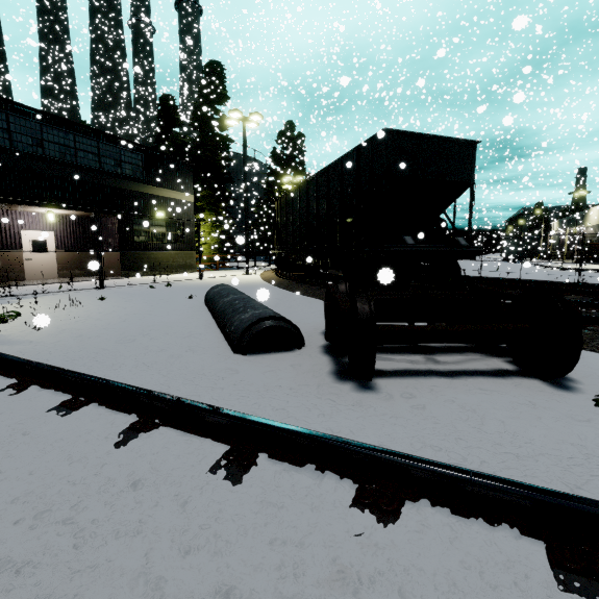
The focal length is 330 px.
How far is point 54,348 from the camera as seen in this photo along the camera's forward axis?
16.1ft

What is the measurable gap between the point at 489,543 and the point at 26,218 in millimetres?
21598

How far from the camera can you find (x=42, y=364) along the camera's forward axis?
331cm

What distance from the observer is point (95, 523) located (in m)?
1.61

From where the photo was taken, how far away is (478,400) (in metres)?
3.11

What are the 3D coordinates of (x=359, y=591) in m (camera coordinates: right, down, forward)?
(0.23, 1.10, 1.26)

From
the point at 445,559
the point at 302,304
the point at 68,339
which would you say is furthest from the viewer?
the point at 302,304

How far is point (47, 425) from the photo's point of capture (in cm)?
252

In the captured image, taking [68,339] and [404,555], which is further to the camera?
[68,339]

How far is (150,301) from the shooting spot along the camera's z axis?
987cm

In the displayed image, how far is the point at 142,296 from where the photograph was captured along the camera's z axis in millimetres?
11091

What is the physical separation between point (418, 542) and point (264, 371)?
2693 mm

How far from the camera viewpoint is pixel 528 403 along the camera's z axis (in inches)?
119

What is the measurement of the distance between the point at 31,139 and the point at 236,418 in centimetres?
1914

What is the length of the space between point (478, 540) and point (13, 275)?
69.1 feet

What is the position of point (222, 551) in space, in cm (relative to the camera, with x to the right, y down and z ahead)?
(-33, 108, 144)

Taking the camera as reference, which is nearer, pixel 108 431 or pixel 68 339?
pixel 108 431

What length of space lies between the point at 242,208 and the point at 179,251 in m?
20.1

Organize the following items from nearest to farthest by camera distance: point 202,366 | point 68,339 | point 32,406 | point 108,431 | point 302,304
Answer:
point 108,431, point 32,406, point 202,366, point 68,339, point 302,304

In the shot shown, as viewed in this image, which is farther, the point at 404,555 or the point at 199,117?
the point at 199,117

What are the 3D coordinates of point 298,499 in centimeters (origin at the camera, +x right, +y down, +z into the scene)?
(0, 104, 174)

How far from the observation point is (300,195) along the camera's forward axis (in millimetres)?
15059

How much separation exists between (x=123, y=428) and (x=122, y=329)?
14.0ft
